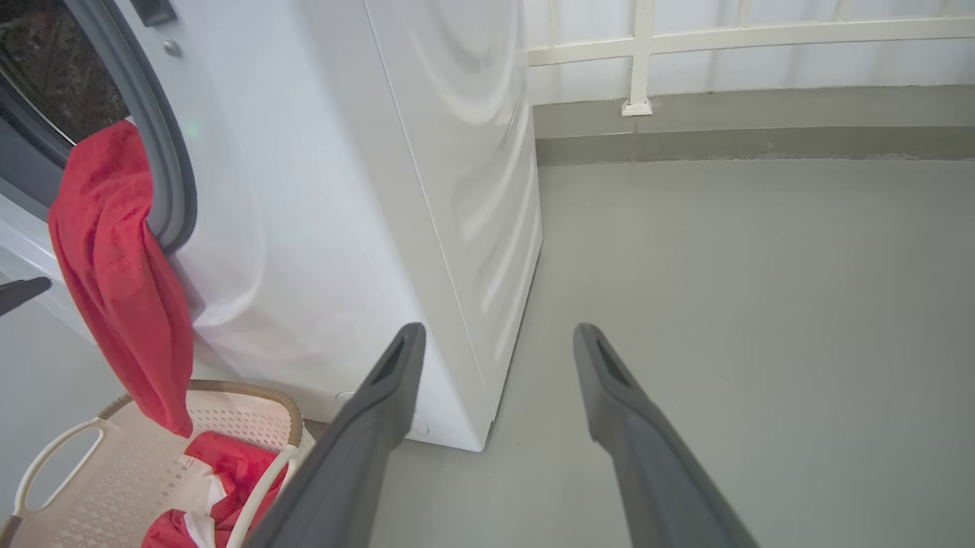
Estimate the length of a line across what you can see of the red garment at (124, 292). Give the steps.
Actual size ≈ 27.1 cm
Edges: (83, 140), (161, 425)
Size in the image = sqrt((161 - 83)^2 + (425 - 140)^2) = 295 px
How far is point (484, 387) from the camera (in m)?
0.39
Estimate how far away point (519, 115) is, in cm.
46.8
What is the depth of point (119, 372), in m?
0.33
